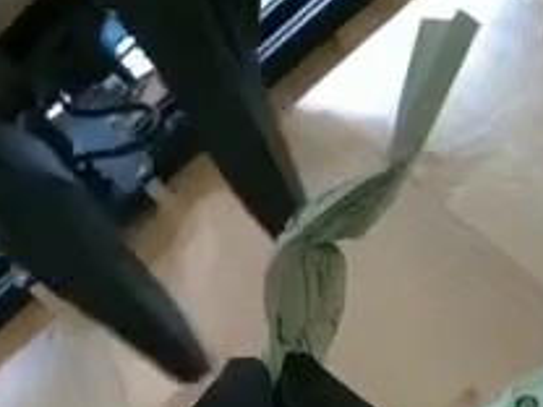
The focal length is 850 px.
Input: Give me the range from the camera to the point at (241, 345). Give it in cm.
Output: 42.2 cm.
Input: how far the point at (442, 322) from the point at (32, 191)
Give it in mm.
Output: 241 mm.
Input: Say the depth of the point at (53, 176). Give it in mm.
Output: 155 mm.
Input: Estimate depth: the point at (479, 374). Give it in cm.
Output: 33.0 cm.
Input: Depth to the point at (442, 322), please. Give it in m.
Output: 0.359 m.
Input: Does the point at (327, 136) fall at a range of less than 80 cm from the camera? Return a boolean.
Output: True
